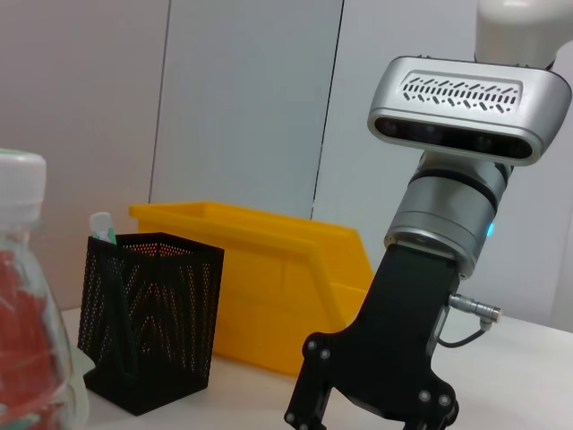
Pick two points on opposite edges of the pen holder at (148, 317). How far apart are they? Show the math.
Physical span ≈ 9.7 cm
Edge pixels: (80, 317), (214, 331)
Span in the image = √((214 - 80)² + (331 - 317)²) = 135 px
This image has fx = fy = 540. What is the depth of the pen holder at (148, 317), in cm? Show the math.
Distance from the camera = focal length · physical span / span in the image = 540 · 9.7 / 135 = 38.8 cm
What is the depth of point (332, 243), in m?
0.57
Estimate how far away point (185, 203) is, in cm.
58.5
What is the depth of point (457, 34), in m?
0.86
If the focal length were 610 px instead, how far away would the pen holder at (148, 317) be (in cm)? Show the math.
Distance from the camera = focal length · physical span / span in the image = 610 · 9.7 / 135 = 43.8 cm
